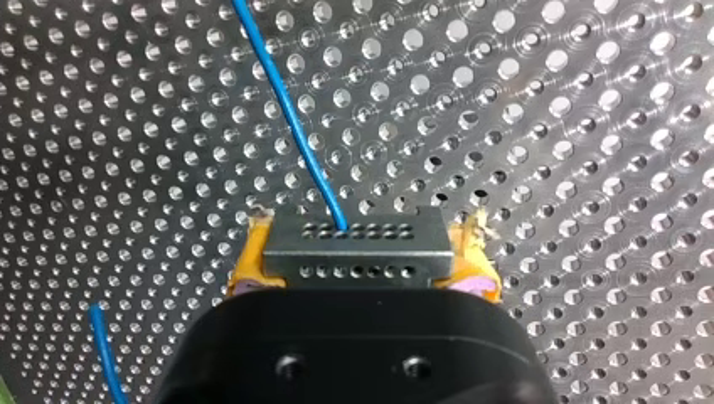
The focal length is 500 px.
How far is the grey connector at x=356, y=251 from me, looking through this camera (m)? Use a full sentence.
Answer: The estimated depth of the grey connector at x=356, y=251 from the camera is 0.117 metres.
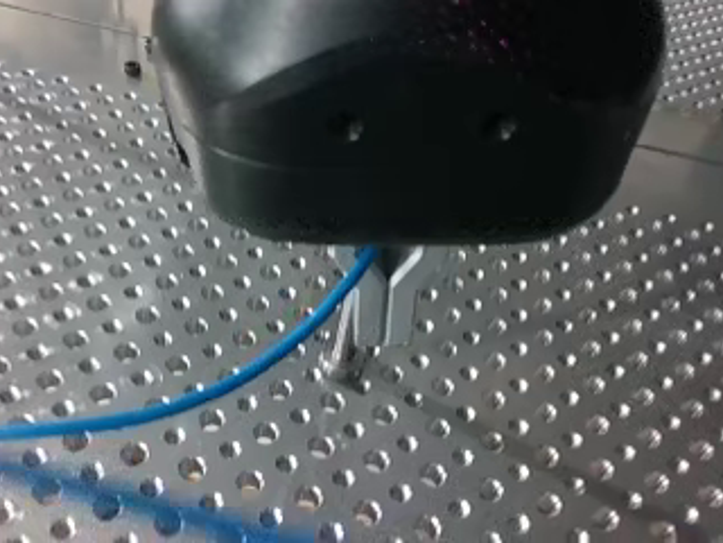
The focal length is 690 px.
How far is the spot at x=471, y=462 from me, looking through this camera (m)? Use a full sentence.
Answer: The estimated depth of the spot at x=471, y=462 from the camera is 0.248 metres.
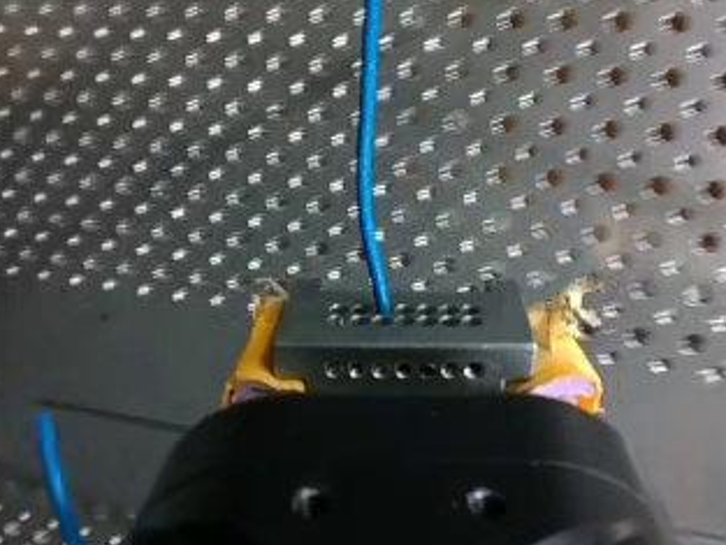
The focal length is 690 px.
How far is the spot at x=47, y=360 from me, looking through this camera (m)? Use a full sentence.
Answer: The estimated depth of the spot at x=47, y=360 from the camera is 0.377 metres.
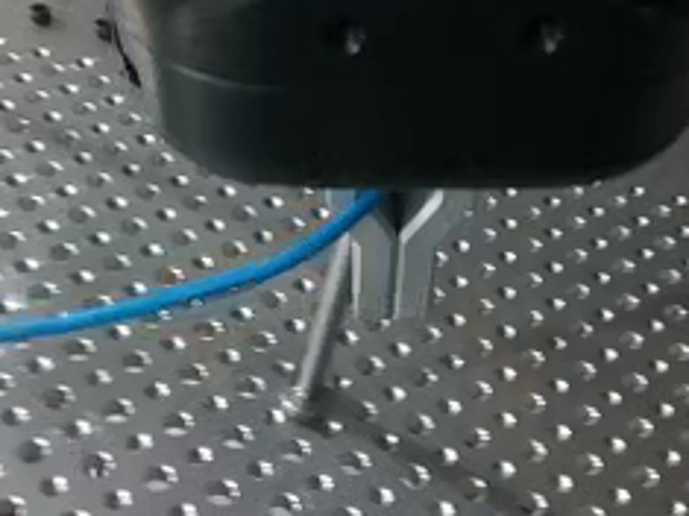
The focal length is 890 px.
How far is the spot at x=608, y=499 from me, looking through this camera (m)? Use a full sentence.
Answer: The estimated depth of the spot at x=608, y=499 from the camera is 0.306 metres.
